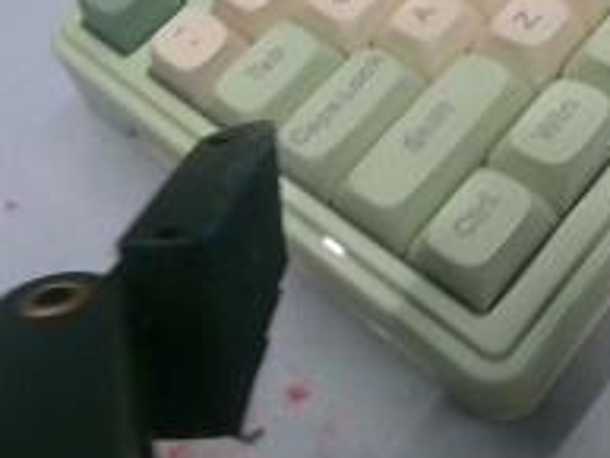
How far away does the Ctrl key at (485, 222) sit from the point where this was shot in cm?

11.3 centimetres from the camera.

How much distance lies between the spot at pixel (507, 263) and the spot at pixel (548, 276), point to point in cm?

Best guess: 0.8 centimetres.

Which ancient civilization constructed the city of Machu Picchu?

The Inca civilization

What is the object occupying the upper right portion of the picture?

A computer keyboard

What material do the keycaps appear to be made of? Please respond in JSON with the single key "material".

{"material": "plastic"}

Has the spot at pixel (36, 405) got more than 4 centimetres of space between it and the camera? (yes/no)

yes

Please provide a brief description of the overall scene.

A pale green keyboard with green and cream keycaps rests at an angle on a light surface marked with a few reddish spots. Dark gripper parts extend into view from the lower left, close to the edge of the keyboard. The image is somewhat blurry.

